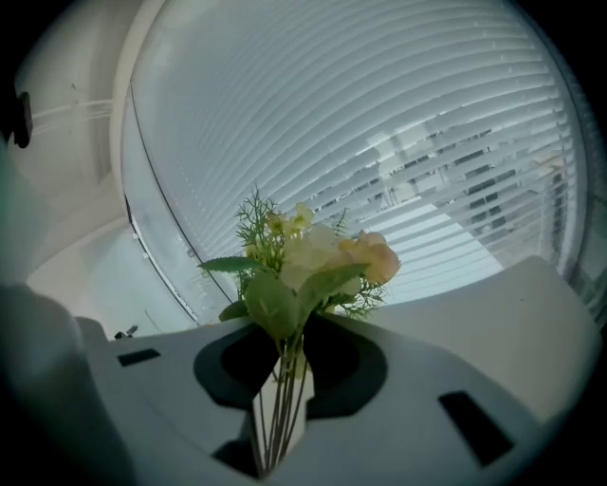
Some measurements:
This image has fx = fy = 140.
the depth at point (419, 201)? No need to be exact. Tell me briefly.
About 17cm.
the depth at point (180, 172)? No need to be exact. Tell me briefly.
About 35cm.
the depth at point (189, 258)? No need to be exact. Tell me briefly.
About 57cm.
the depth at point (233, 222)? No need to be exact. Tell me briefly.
About 35cm.
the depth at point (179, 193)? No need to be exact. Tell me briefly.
About 40cm.
